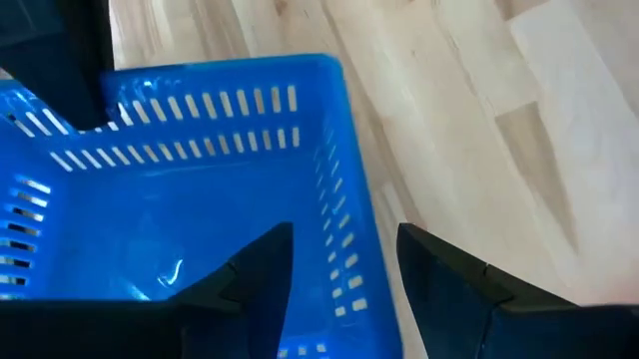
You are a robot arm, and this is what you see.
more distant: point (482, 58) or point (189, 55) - Point (189, 55)
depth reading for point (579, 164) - 9.5 in
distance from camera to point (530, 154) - 9.9 in
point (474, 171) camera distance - 10.4 in
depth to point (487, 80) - 10.5 in
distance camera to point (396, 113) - 11.4 in
